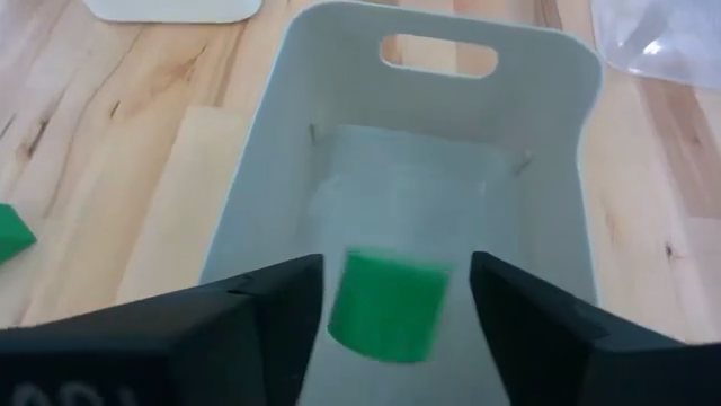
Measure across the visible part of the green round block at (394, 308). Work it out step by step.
Actual size ≈ 2.8 cm
Edge pixels: (338, 294), (437, 319)
Size in the image = √((437 − 338)² + (319 − 294)²) = 102 px
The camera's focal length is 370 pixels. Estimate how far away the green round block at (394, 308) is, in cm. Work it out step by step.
Depth = focal length × actual size / size in the image = 370 × 2.8 / 102 = 10.2 cm
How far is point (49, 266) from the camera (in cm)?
18.6
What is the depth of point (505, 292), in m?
0.084
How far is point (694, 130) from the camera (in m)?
0.250
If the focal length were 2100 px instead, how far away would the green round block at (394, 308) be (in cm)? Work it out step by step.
Depth = focal length × actual size / size in the image = 2100 × 2.8 / 102 = 57.6 cm
